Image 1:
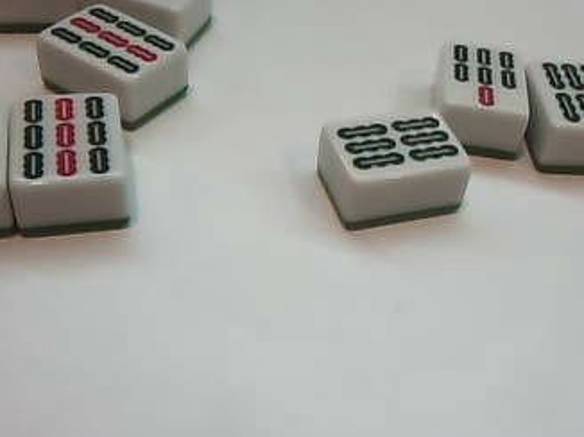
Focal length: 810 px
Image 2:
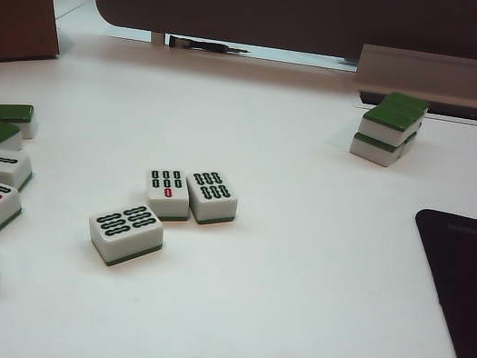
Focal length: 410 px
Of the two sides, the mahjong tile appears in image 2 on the left.
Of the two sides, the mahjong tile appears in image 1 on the right.
